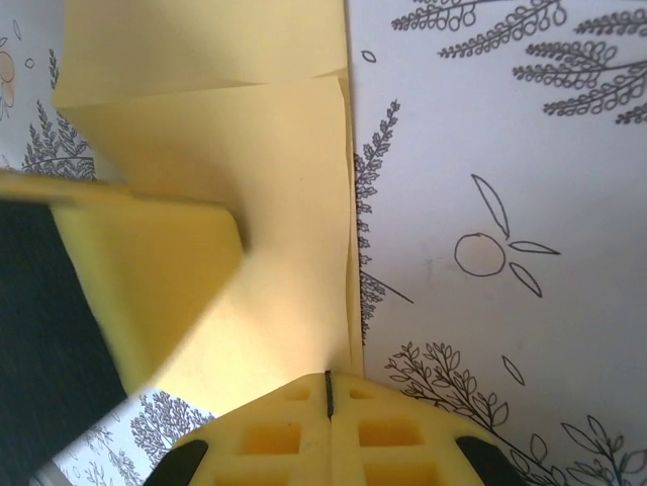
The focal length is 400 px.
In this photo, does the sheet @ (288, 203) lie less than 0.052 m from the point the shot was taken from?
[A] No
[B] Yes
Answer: [A] No
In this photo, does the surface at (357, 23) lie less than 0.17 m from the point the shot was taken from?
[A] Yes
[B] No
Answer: [A] Yes
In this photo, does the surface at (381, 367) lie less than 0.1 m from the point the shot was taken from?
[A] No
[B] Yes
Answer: [B] Yes
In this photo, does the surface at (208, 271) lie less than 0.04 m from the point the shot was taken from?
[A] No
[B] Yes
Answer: [A] No
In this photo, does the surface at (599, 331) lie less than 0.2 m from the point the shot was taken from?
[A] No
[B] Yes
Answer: [B] Yes
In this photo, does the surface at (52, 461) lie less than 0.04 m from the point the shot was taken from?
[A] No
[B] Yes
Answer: [A] No
